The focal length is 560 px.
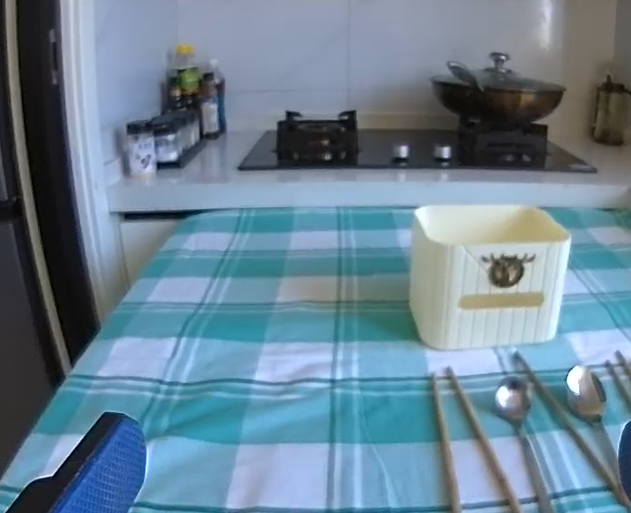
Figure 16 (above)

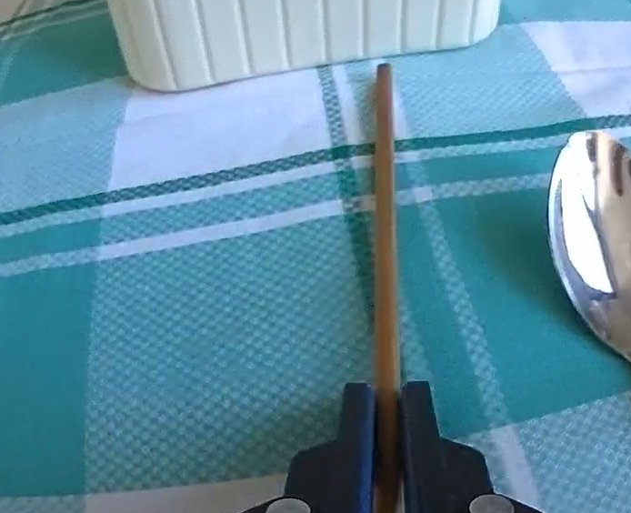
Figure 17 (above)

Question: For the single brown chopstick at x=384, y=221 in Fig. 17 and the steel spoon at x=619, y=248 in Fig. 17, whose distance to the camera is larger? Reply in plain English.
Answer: For the single brown chopstick at x=384, y=221 in Fig. 17 versus the steel spoon at x=619, y=248 in Fig. 17, the deeper object is the single brown chopstick.

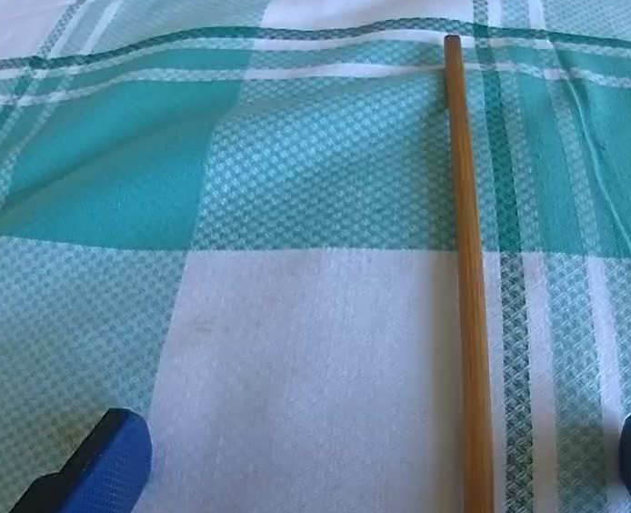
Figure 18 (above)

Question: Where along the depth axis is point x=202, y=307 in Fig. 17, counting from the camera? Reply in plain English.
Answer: Relative to the camera, point x=202, y=307 in Fig. 17 sits at a depth of 147mm.

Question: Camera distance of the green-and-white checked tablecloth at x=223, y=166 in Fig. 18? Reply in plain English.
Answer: The distance from the camera to the green-and-white checked tablecloth at x=223, y=166 in Fig. 18 is 153mm.

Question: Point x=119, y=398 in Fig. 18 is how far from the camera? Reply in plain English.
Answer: The z-distance from the camera to point x=119, y=398 in Fig. 18 is 119mm.

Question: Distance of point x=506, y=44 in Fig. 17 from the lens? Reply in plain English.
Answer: In camera coordinates, point x=506, y=44 in Fig. 17 has a depth of 214mm.

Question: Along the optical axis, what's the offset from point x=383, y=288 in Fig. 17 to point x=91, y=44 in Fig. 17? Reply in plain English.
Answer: The depth of point x=91, y=44 in Fig. 17 exceeds that of point x=383, y=288 in Fig. 17 by 100mm.

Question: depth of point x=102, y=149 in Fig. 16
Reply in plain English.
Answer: Relative to the camera, point x=102, y=149 in Fig. 16 sits at a depth of 1000mm.

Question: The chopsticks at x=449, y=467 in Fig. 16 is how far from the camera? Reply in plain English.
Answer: In camera coordinates, the chopsticks at x=449, y=467 in Fig. 16 has a depth of 423mm.

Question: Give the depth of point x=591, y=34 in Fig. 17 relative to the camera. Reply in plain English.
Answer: Point x=591, y=34 in Fig. 17 lies at roughly 218mm from the camera.

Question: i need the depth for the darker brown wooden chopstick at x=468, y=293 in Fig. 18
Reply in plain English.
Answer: The estimated depth of the darker brown wooden chopstick at x=468, y=293 in Fig. 18 from the camera is 123mm.

